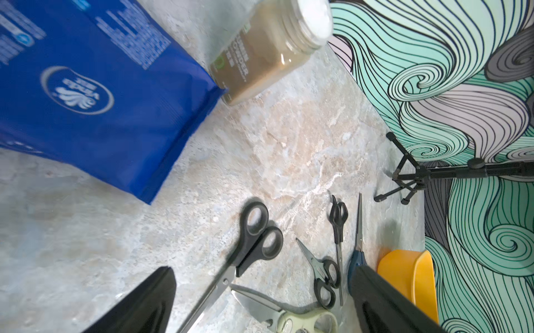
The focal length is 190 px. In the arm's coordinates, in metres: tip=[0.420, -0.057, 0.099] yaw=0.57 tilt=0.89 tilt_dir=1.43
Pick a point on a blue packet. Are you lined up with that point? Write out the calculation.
Blue packet: at (86, 86)
Spot straight below the gripper: (199, 244)
Offset right in the image: about -0.081 m
Offset up in the image: about 0.095 m
Image right, in the arm's axes = (cos(yaw), sin(yaw)) = (cos(0.57), sin(0.57)) = (0.842, 0.540)
Image up, in the arm's axes = (-sin(yaw), cos(yaw)) = (-0.540, 0.842)
Move = offset right * image right + offset up * image up = -0.081 * (0.842, 0.540) + 0.095 * (-0.540, 0.842) = (-0.120, 0.036) m
Target = tip + move = (0.420, -0.057) + (-0.120, 0.036) = (0.300, -0.021) m
Length of the move = sqrt((-0.120)^2 + 0.036^2) = 0.125 m
Lined up (within 0.02 m)? 0.125 >= 0.02, so no
